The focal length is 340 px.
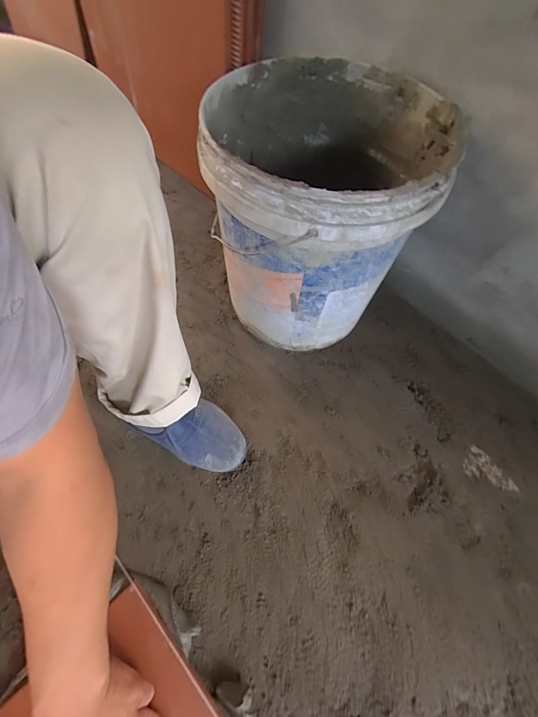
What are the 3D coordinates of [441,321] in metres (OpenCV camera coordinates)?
(0.333, -0.074, 0.663)

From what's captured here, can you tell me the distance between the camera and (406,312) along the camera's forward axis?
687 mm

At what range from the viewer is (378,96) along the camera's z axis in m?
0.473

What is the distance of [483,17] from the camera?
370 mm

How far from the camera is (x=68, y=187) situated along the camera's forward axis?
0.604ft

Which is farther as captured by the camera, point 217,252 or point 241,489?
point 217,252

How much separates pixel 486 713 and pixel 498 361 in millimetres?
488

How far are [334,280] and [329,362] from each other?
22.1 cm

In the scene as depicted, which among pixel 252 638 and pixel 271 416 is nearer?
pixel 252 638

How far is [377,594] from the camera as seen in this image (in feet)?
1.523

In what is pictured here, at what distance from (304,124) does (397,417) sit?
0.493 meters

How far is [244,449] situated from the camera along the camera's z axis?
1.714ft

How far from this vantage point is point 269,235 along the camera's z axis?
392mm

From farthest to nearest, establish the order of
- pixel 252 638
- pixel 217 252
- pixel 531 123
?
1. pixel 217 252
2. pixel 252 638
3. pixel 531 123

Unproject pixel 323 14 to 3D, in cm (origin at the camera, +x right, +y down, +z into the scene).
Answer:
(8.3, -52.6, 50.7)

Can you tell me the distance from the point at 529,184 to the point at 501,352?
0.287 meters

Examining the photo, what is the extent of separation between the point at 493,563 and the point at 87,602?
51.2cm

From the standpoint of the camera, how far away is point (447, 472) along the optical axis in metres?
0.545

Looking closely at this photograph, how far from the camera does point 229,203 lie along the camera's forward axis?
1.238 ft

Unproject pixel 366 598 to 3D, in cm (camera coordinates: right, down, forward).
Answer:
(12.9, 31.7, 46.1)

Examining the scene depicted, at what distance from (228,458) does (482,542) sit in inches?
15.10

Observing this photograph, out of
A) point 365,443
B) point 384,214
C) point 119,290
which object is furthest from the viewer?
point 365,443

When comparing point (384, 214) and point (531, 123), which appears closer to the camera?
point (384, 214)
